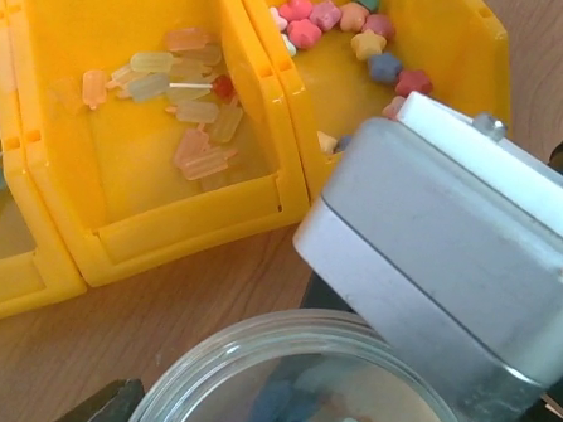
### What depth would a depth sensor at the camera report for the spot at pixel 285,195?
Roughly 0.254 m.

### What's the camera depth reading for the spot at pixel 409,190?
0.066 m.

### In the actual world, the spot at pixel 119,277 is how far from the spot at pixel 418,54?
Estimated: 0.234 m.

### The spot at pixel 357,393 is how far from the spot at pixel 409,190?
Straight line: 0.064 m.

